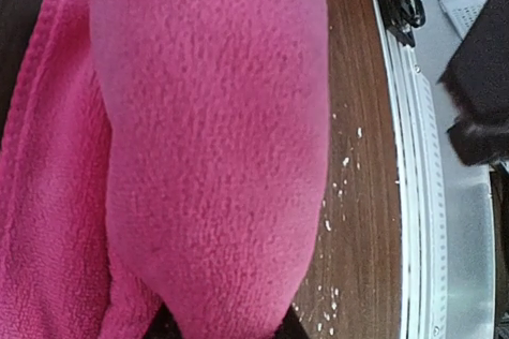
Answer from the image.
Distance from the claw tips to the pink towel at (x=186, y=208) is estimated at 45 mm.
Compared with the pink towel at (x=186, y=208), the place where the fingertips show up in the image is lower.
